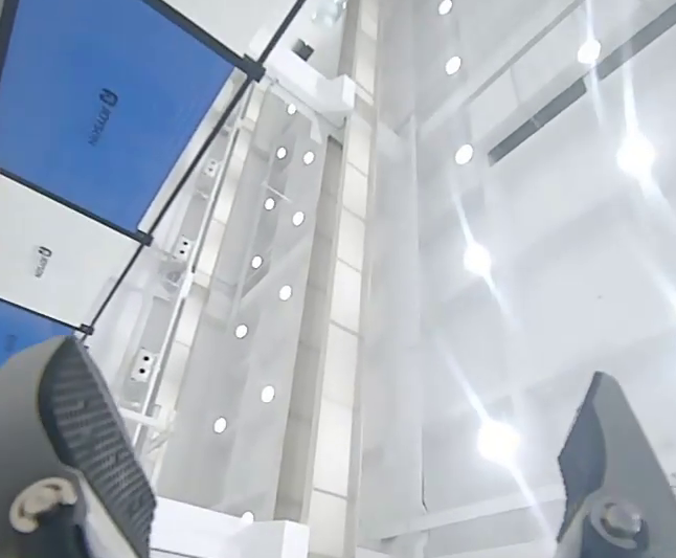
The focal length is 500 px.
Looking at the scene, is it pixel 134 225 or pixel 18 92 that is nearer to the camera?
pixel 18 92

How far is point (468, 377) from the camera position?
5.27 m

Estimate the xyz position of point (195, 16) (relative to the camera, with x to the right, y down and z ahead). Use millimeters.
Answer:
(-636, -1162, 2365)

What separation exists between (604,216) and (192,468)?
570.2cm

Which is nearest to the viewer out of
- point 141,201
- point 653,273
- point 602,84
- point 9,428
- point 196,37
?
point 9,428

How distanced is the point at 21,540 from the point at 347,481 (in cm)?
611.1

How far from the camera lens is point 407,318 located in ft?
20.27

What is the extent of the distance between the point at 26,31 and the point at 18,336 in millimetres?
2438

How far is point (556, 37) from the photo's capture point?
5.94 meters

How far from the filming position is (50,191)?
3.08m

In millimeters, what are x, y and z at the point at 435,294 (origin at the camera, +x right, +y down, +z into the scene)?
(1190, 192, 6092)

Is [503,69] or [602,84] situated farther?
[503,69]

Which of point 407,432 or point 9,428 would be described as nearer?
point 9,428

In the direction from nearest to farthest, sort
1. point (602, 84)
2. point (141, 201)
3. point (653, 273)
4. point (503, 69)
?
point (141, 201)
point (653, 273)
point (602, 84)
point (503, 69)

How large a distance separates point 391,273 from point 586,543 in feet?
21.69

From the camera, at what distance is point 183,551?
15.092ft

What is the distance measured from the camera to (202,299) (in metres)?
7.52

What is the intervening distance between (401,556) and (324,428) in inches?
66.48

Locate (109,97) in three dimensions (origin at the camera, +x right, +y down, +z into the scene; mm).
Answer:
(-1164, -920, 2658)

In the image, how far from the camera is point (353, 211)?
7292mm

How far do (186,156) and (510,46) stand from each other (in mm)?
5023

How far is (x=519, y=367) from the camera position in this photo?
4.91 metres

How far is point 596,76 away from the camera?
5439 millimetres
